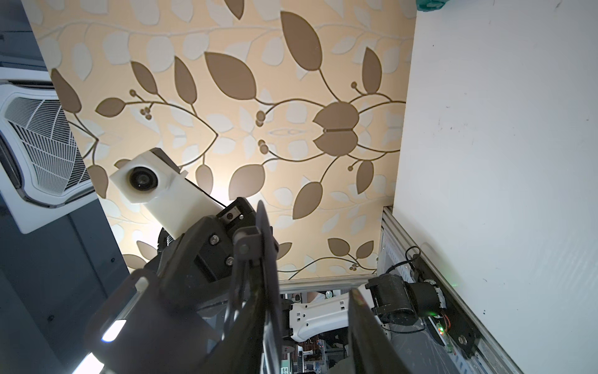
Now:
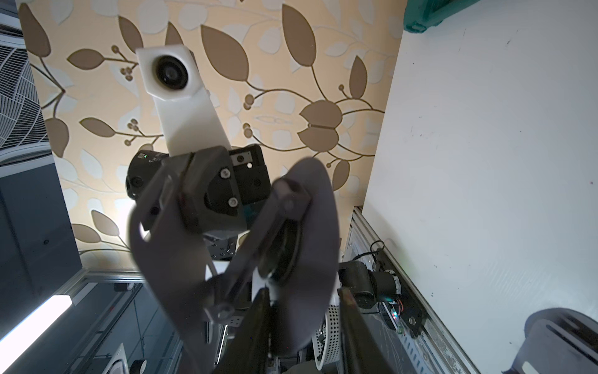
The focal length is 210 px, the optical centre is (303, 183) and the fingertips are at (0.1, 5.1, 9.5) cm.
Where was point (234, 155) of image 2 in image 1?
[224, 215]
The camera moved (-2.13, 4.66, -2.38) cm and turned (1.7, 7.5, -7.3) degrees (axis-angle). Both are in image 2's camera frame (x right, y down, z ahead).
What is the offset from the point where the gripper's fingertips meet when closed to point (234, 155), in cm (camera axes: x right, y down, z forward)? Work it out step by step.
Match in image 1: (224, 215)
Lens distortion: small
Without the rotation = (224, 215) rotated by (-1.7, -7.5, 7.3) degrees = (186, 211)
Disparity in y = 211 - 155 = 56 px
Pixels from centre = 211 - 183 = 28 px
Depth = (focal length · move down - pixels from centre · move ahead) / disparity = (210 · 4.66 - 28 · (-2.38)) / 56 = (978.6 - (-66.64)) / 56 = 1045.24 / 56 = 18.7 cm
Right of the camera ≈ -6.2 cm
Down from the camera ≈ -2.3 cm
Offset = (right, down, depth) - fingertips = (-6.2, -2.3, 18.7) - (0.1, 5.1, 9.5) = (-6.3, -7.4, 9.2) cm
Would the fingertips close on that exact spot? no
